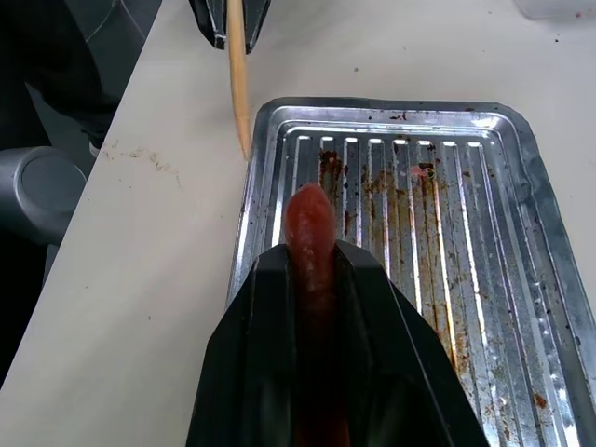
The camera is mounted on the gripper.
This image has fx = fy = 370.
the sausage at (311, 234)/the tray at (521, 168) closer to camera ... The sausage
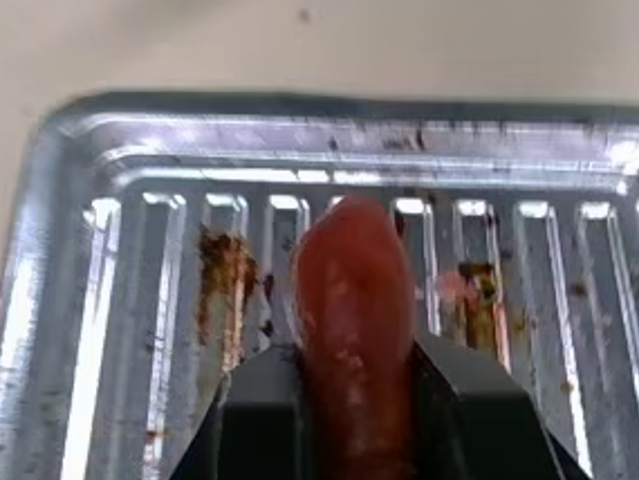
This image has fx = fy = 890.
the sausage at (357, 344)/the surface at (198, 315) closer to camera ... The sausage at (357, 344)
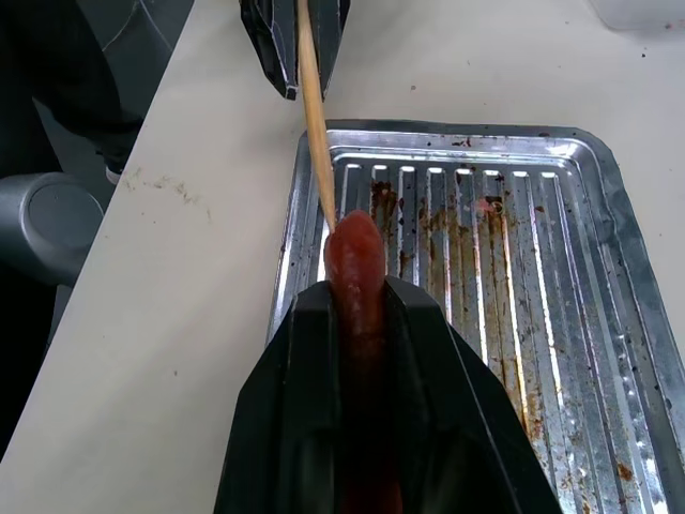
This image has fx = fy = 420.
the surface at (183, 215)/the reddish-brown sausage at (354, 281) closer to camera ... The reddish-brown sausage at (354, 281)
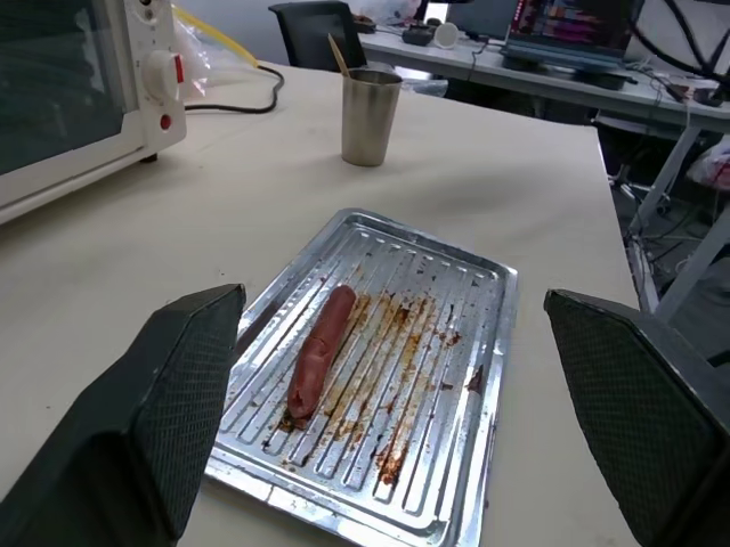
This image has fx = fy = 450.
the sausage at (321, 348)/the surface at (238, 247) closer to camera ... The sausage at (321, 348)
